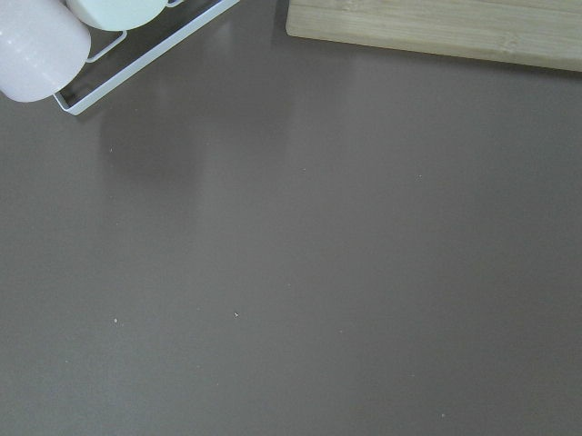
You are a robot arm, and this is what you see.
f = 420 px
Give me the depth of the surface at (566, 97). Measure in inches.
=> Close to 14in.
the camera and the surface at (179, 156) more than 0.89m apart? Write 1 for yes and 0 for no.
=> 0
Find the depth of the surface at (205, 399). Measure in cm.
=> Roughly 37cm.
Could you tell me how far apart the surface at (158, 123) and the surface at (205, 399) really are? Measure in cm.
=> Best guess: 25cm.
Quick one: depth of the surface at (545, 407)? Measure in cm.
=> Around 35cm.
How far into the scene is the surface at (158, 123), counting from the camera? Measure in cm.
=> Somewhere near 38cm.
